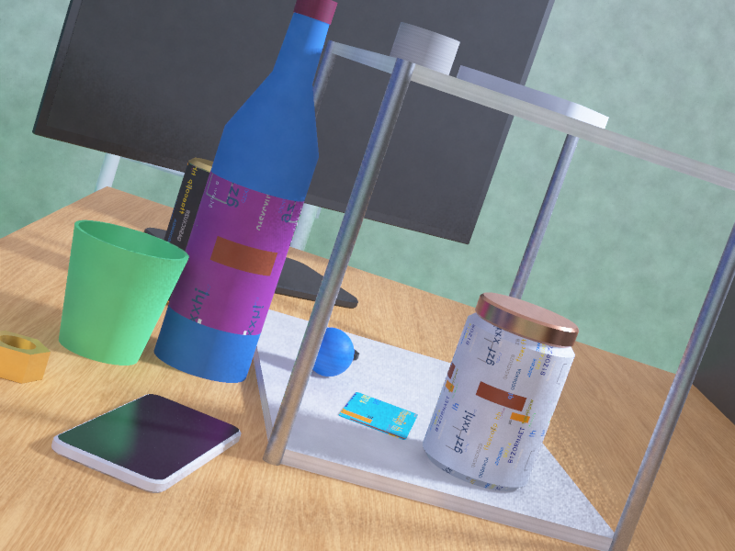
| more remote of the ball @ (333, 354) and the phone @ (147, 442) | The ball. |
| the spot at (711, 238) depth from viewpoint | 4.038 m. |
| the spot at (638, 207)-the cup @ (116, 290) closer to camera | The cup @ (116, 290). |
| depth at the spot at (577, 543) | 0.874 m. |
